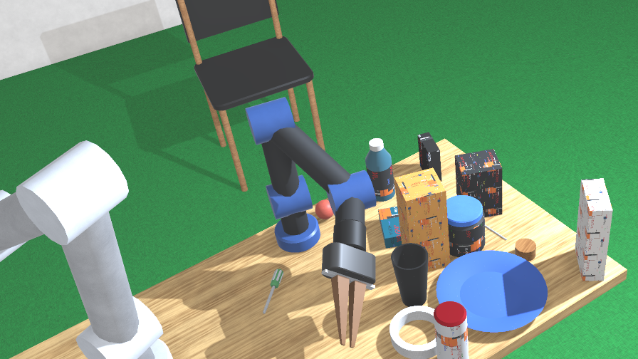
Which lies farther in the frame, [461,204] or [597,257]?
[461,204]

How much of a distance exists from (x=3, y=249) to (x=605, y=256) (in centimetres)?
105.0

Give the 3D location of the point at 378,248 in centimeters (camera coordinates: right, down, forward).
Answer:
(12.2, 14.3, 151.5)

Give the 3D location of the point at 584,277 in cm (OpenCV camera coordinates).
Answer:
(49.0, 18.1, 136.1)

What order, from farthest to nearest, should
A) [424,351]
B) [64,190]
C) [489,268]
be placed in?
[489,268]
[424,351]
[64,190]

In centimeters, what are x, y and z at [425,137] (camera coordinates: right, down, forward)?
(23.5, -9.2, 163.1)

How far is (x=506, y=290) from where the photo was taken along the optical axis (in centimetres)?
137.3

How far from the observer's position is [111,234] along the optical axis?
42.32 inches

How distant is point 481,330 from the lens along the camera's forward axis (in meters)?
1.296

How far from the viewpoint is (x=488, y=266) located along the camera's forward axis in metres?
1.421

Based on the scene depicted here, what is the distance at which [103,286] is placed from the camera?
1118mm

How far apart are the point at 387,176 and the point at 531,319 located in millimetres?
446

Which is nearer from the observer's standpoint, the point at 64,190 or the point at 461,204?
the point at 64,190

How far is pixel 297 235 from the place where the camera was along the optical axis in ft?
5.029

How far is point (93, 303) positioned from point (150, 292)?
1.230 feet

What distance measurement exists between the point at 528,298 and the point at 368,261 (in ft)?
1.001

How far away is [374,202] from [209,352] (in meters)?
0.416

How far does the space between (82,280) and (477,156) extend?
0.807m

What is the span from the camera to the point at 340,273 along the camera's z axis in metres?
1.286

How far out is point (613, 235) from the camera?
2.716 meters

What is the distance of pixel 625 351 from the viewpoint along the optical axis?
2331mm

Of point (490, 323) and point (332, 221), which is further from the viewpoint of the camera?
point (332, 221)

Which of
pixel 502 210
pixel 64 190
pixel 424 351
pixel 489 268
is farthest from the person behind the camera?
pixel 502 210
